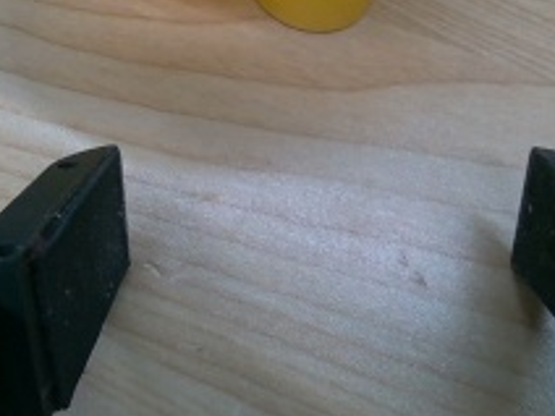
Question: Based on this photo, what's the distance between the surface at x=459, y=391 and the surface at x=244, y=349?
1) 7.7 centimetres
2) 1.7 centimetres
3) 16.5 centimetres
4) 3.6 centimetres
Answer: 4

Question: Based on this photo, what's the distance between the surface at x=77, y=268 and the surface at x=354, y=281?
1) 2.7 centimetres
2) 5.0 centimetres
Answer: 2

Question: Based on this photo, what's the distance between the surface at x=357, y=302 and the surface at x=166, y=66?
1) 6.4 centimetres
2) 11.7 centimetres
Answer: 1

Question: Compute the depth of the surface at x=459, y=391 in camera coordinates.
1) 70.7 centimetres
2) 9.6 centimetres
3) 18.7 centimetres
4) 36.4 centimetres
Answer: 2

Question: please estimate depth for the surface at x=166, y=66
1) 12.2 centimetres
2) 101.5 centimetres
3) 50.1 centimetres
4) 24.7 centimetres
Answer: 1

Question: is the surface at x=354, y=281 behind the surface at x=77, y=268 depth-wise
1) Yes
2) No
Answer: 1

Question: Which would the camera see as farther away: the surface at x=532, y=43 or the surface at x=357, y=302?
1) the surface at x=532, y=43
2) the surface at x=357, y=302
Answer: 1

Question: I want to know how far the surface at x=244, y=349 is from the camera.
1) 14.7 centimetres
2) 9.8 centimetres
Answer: 2

